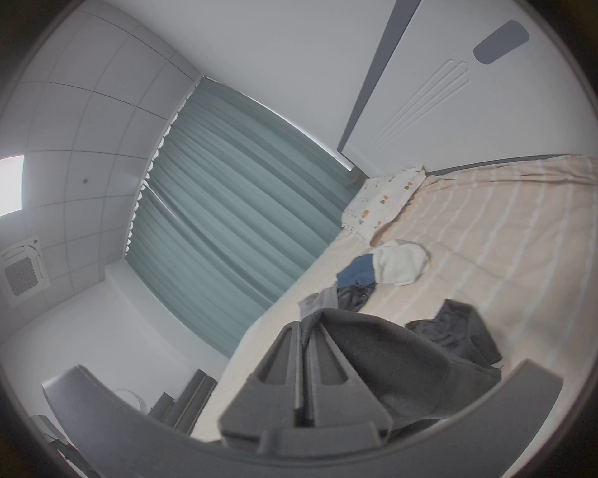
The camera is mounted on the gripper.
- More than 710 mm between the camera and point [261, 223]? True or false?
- True.
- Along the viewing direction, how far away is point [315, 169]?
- Roughly 153 cm.
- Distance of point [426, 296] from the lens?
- Roughly 29 cm.
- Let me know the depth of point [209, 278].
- Roughly 194 cm.
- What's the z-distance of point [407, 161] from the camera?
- Roughly 60 cm.
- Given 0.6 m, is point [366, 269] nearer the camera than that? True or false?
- True.
